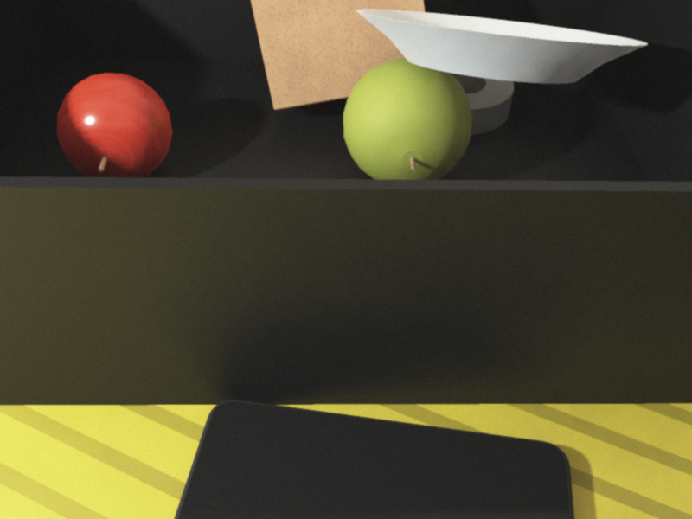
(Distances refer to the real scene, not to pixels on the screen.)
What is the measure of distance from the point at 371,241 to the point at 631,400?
0.15 m

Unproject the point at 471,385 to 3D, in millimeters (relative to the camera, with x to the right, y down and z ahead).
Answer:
(54, 54, 322)

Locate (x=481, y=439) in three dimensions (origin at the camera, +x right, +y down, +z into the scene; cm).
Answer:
(5.6, 7.4, 30.8)

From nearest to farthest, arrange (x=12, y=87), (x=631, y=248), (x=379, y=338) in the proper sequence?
(x=631, y=248) → (x=379, y=338) → (x=12, y=87)

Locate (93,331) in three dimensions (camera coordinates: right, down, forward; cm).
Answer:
(-9.9, 2.8, 29.3)

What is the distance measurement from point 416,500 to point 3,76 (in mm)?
353

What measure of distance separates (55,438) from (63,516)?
0.04 meters

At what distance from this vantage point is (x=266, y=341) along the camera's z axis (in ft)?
0.98

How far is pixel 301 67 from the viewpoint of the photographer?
0.45 metres

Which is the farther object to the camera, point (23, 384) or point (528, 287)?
point (23, 384)

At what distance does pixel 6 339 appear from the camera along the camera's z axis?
0.29 metres

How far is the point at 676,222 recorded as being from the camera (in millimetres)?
260

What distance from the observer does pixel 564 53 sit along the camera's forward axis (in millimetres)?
321

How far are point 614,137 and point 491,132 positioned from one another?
79mm

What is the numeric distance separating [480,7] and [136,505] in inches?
15.33

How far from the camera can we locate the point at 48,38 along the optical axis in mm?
523

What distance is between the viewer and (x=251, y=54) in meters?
0.53

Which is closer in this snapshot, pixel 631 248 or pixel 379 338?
pixel 631 248

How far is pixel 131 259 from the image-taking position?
0.27 m

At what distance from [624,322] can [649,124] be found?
19.8 centimetres

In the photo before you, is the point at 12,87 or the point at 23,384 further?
the point at 12,87

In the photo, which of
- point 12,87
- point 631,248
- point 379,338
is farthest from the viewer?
point 12,87

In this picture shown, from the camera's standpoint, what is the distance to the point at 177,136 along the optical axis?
1.543 ft
